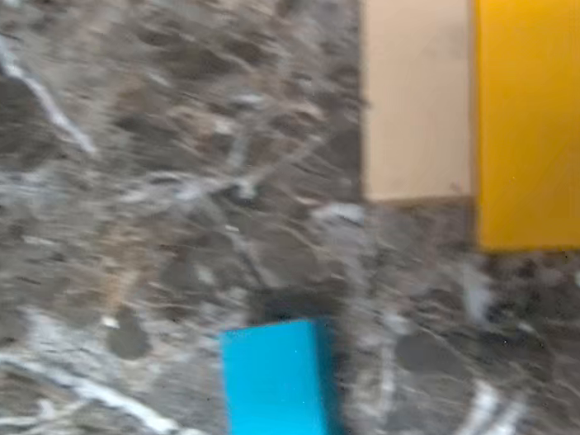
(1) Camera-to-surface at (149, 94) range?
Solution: ~20.0 cm
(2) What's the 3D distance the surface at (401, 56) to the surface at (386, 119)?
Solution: ~1.6 cm
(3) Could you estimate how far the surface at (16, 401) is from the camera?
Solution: ~20.9 cm
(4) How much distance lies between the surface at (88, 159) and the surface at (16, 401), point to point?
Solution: ~8.2 cm
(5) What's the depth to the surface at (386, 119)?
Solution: ~15.4 cm
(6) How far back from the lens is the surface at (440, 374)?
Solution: ~15.2 cm
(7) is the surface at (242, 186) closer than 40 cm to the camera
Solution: yes
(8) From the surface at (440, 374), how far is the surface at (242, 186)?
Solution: ~8.2 cm
